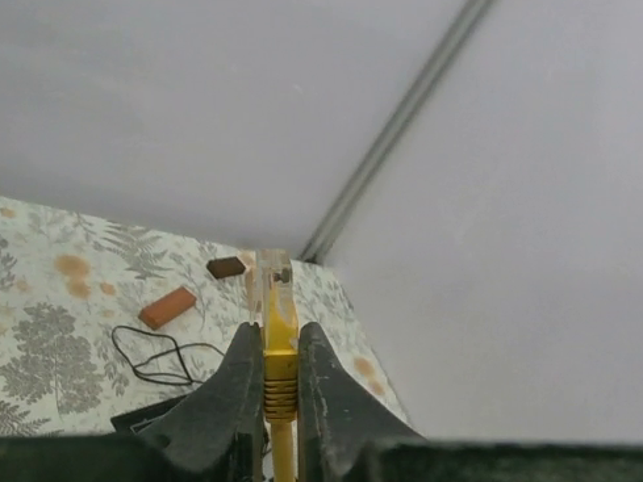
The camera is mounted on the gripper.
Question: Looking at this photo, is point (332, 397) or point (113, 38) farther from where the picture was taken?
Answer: point (113, 38)

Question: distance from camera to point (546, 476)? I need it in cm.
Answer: 3.3

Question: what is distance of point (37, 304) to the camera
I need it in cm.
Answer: 64.0

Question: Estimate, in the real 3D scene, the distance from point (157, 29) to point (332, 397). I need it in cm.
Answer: 74.3

